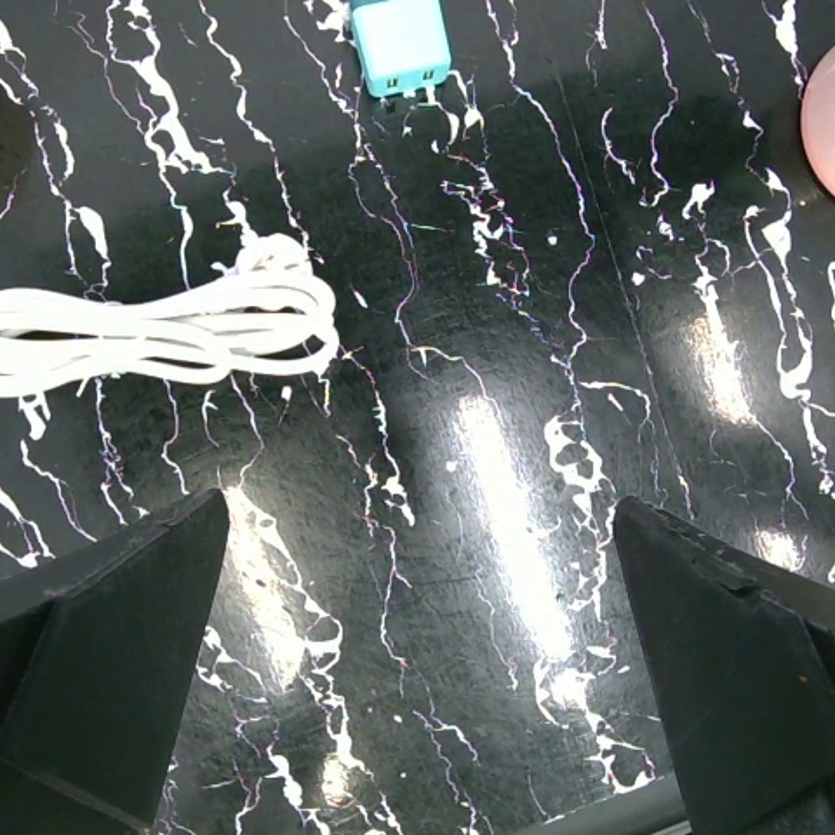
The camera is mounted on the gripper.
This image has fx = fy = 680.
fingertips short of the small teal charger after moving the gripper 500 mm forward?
Nope.
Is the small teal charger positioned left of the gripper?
Yep.
